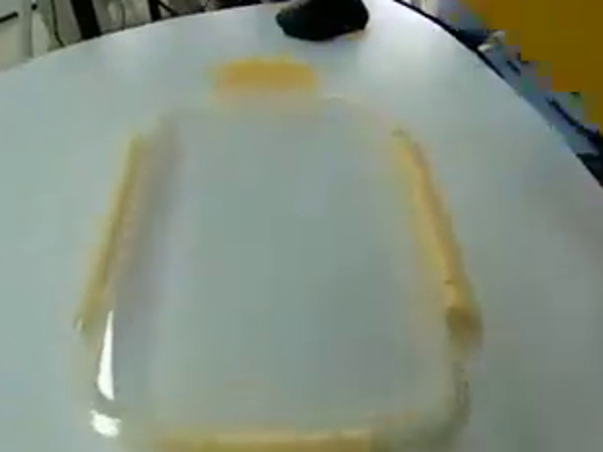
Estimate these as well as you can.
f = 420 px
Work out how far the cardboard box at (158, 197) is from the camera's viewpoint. I don't see any cardboard box in this image.
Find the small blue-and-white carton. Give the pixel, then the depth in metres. I don't see a small blue-and-white carton.
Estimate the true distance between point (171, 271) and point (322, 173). About 0.090 m.
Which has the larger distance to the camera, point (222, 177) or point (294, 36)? The farther one is point (294, 36).
